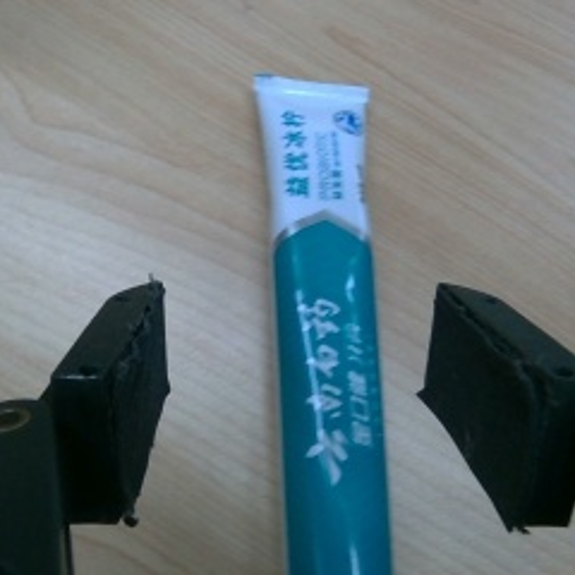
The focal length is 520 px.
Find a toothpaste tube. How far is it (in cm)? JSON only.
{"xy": [312, 113], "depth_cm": 19.4}
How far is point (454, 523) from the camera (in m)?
0.166
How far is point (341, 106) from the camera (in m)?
0.199
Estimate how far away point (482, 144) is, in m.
0.213
